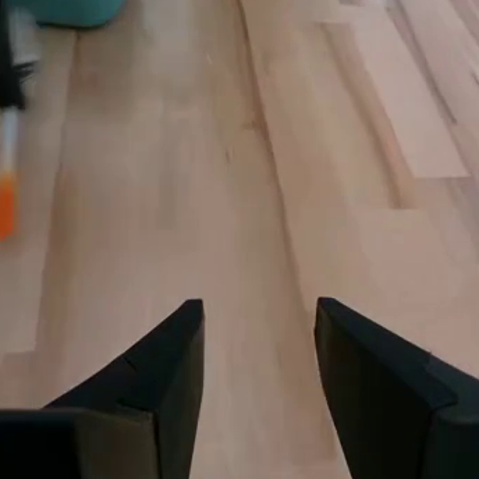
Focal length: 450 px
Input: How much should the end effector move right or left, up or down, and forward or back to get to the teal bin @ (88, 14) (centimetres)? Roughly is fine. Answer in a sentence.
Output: Your fingertips get to the teal bin @ (88, 14) if you move the hand 11 cm to the left, 9 cm up and 28 cm forward.
